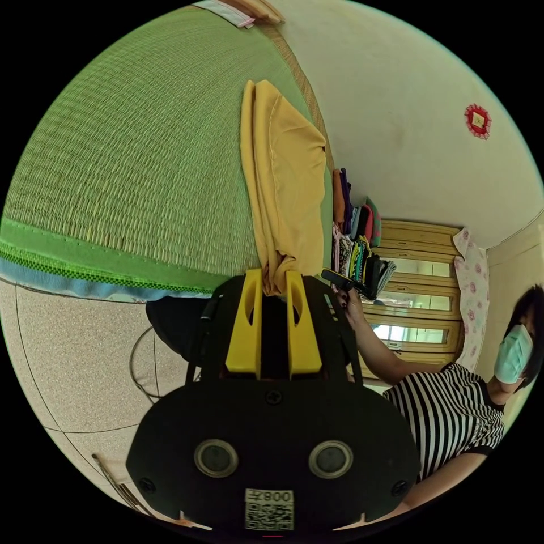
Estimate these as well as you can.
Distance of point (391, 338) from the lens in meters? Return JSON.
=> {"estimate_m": 1.69}
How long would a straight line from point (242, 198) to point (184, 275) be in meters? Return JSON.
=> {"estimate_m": 0.15}
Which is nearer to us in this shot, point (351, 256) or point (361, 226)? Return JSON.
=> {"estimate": "point (351, 256)"}
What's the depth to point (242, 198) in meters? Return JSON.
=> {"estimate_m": 0.22}
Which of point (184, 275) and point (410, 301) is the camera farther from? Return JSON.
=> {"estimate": "point (410, 301)"}
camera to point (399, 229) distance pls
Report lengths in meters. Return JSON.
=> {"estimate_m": 1.76}
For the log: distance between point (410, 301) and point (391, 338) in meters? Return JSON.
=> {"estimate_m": 0.55}
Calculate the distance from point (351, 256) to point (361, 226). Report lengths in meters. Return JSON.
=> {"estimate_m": 0.72}
